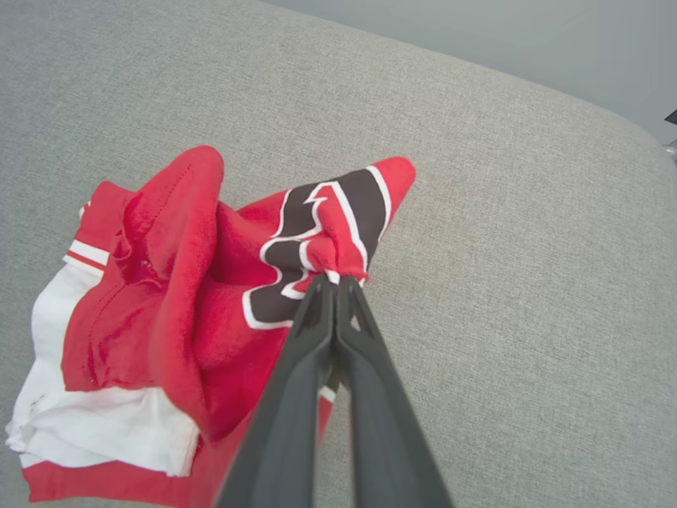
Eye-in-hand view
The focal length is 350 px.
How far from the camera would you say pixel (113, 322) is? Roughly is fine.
0.18 m.
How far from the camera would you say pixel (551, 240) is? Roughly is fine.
0.28 m.
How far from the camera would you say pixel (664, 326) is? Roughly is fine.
0.27 m.
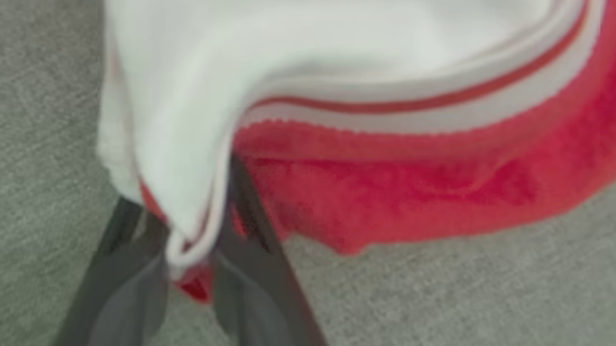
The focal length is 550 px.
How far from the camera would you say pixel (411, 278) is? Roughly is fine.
0.12 m.
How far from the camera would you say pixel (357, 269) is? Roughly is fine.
0.12 m.
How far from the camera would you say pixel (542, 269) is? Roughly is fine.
0.13 m.
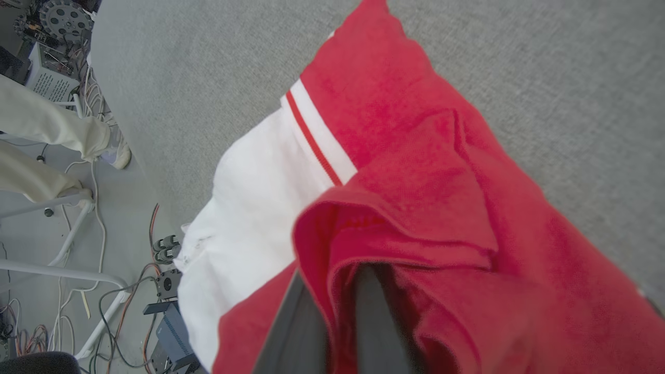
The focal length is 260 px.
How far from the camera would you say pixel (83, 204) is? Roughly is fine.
1.22 m.
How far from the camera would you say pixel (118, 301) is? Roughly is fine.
1.07 m.
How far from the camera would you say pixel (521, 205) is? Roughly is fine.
0.08 m.
